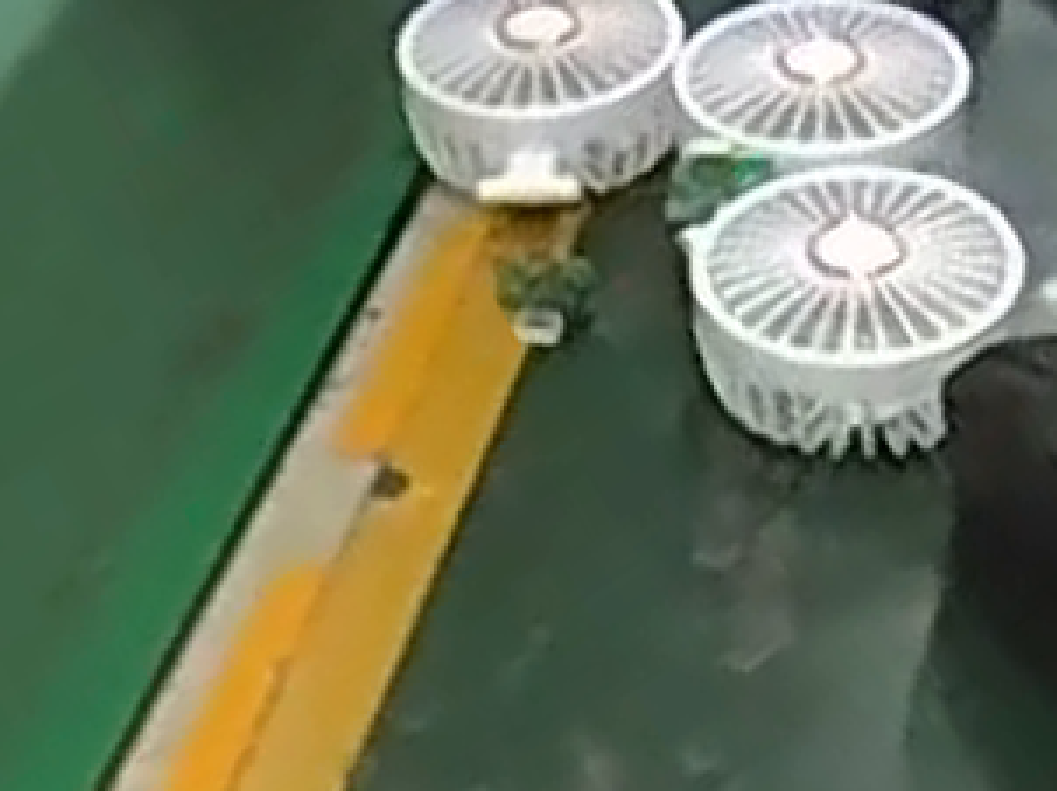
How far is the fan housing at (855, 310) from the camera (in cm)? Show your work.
Edges: (687, 276), (1028, 276)
Real span ≈ 9.3 cm
Apparent span = 1028 − 687 = 341 px
Focal length ≈ 2660 px
Depth = focal length × real span ÷ apparent span = 2660 × 9.3 ÷ 341 = 72.5 cm
